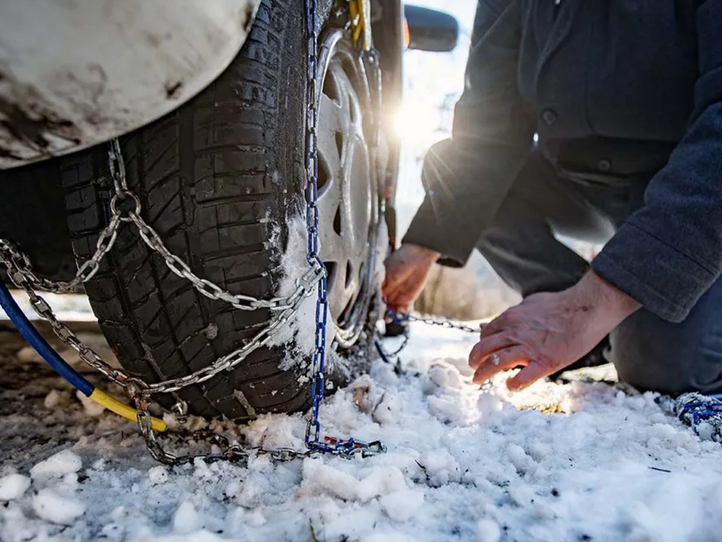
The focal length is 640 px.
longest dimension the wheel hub 0.398m
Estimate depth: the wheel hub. 0.794m
